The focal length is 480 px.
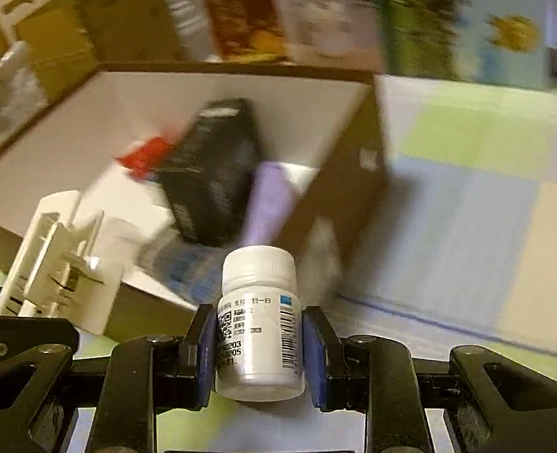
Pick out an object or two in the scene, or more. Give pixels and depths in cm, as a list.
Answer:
- printed label (258, 324): 13.2 cm

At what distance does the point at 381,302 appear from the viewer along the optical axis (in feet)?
1.202

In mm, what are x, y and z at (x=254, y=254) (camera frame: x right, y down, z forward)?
(-7, 8, 146)

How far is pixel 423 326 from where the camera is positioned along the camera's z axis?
34.3cm

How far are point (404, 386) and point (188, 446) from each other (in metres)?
0.276

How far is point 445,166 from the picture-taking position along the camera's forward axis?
1.495ft

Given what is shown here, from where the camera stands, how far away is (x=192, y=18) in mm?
1525

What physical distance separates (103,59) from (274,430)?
3.731ft

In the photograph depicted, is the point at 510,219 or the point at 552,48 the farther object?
the point at 552,48

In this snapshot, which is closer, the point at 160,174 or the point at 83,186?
the point at 160,174

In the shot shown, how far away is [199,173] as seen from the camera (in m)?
0.372

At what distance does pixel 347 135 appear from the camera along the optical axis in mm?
338

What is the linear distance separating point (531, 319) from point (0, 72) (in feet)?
4.003

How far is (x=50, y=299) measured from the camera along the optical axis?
192 millimetres

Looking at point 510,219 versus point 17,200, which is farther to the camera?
point 17,200

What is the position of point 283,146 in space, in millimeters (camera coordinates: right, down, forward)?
(5, -80, 488)

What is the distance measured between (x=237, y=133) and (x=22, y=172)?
0.796 ft

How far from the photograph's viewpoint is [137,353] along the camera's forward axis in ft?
0.303
